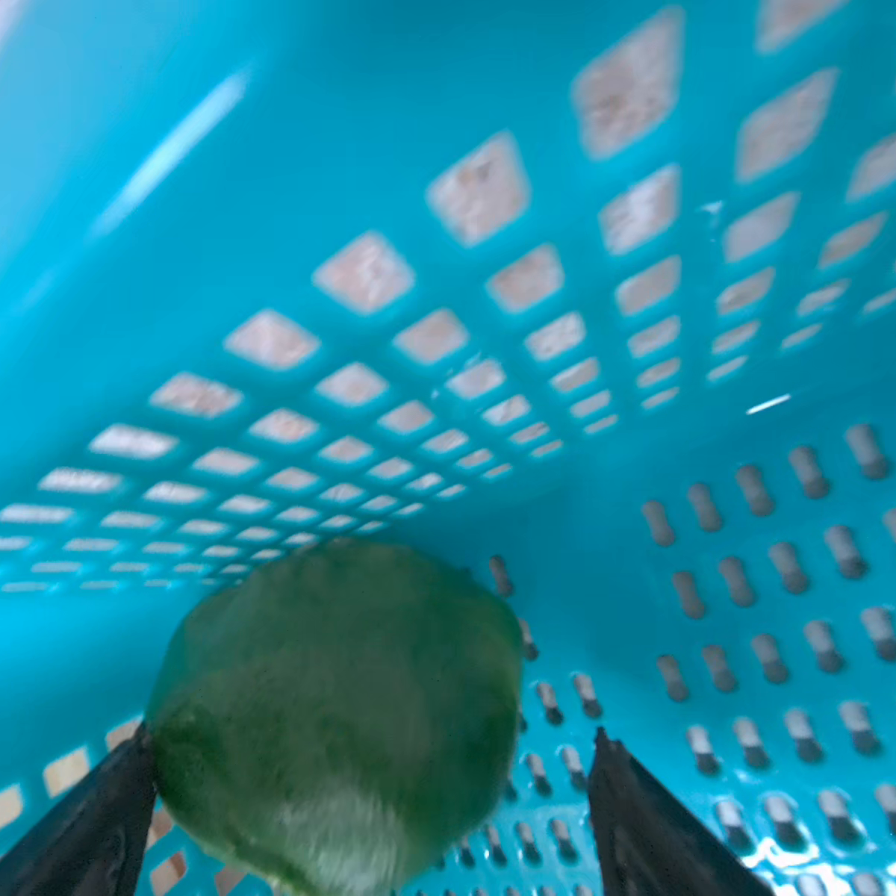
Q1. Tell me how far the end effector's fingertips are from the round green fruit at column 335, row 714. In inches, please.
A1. 0.5 in

